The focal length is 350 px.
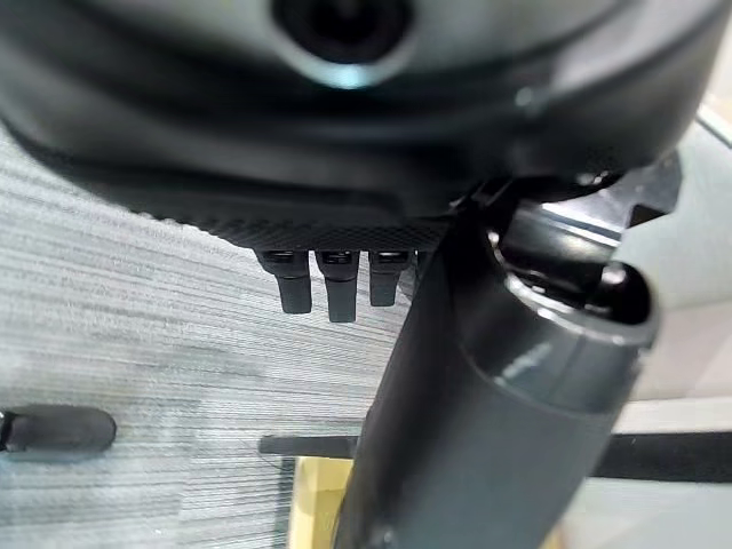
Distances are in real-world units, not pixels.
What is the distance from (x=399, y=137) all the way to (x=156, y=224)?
2.113 feet

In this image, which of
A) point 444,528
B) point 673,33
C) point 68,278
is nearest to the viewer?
point 673,33

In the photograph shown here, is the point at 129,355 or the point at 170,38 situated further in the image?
the point at 129,355

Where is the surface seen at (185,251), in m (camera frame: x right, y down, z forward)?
(-0.332, -0.063, 0.587)

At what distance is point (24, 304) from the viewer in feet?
1.54

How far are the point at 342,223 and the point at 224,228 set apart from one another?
0.03 meters

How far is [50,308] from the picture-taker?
48.3cm

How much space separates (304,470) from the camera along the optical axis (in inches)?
21.96

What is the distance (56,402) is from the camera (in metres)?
0.47

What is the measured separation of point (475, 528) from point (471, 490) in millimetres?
10

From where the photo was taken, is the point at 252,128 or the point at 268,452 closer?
the point at 252,128

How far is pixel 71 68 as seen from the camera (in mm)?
45

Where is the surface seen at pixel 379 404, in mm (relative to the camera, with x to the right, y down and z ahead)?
(-1, 26, 78)

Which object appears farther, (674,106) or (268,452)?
(268,452)

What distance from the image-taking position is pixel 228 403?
58.5cm

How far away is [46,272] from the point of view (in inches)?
19.15

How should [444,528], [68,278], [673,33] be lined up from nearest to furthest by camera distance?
[673,33]
[444,528]
[68,278]

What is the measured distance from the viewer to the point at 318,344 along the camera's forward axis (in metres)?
0.69

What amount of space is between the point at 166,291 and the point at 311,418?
1.113 ft

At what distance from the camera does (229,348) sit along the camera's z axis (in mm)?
599

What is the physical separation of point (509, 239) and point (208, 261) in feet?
2.09

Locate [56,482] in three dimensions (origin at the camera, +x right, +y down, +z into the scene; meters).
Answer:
(-0.437, 0.260, 0.459)
